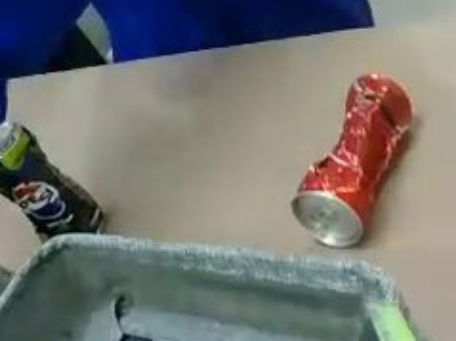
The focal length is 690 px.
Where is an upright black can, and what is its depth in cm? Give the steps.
Position in the image: (35, 181)
Opposite edges: (17, 206), (58, 169)
Size in the image = √((58 − 17)² + (206 − 169)²) = 55 px
Actual size ≈ 4.9 cm
Depth = focal length × actual size / size in the image = 690 × 4.9 / 55 = 61.5 cm
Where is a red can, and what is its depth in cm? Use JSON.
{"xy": [353, 164], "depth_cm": 44.8}
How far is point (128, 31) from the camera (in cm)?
90.2
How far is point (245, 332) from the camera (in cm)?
43.5
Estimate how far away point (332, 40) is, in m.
0.661
